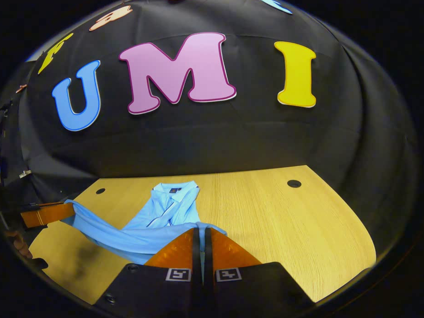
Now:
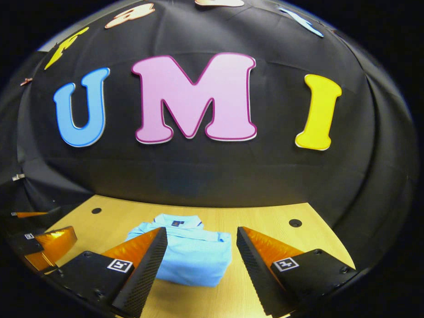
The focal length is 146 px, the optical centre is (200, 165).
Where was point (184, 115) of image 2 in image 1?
[168, 85]
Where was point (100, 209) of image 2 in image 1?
[104, 189]
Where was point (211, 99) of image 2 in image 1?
[189, 69]
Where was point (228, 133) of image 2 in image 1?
[209, 95]
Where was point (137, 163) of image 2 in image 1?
[132, 136]
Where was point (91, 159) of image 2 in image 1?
[91, 140]
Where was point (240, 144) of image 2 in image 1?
[223, 104]
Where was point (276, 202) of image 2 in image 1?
[272, 164]
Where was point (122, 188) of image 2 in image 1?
[122, 165]
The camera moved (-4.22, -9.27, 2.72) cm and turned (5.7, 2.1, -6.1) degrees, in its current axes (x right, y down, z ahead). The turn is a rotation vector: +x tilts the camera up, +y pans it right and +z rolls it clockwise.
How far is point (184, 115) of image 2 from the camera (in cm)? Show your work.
Match in image 1: (168, 85)
Lens distortion: too large to triangulate
Estimated depth ~ 37.9 cm
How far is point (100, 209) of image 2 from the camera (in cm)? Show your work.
Match in image 1: (104, 189)
Lens distortion: too large to triangulate
Estimated depth ~ 51.3 cm
